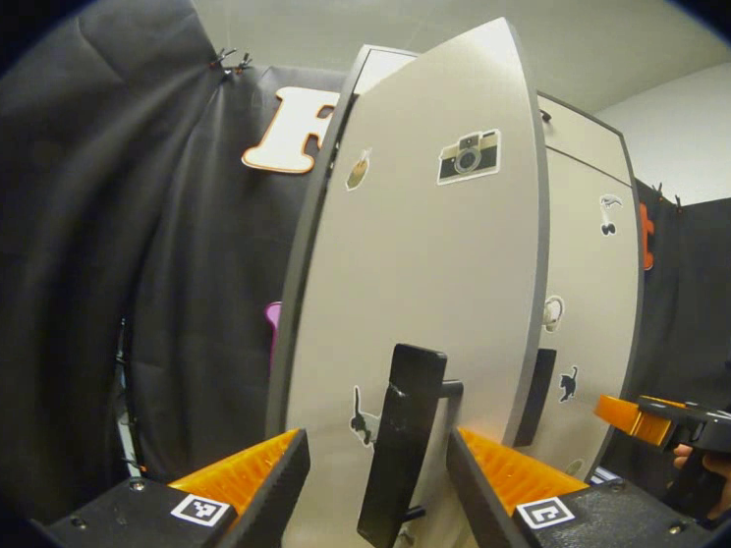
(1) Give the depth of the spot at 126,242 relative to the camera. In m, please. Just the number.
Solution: 0.487
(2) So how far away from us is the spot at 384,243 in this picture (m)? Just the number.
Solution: 0.228
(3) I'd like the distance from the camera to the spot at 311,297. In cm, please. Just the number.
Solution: 29.8
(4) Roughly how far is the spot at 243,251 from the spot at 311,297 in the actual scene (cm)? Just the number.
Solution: 43.7
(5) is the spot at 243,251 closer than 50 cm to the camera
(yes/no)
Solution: no
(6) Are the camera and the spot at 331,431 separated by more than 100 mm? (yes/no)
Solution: yes
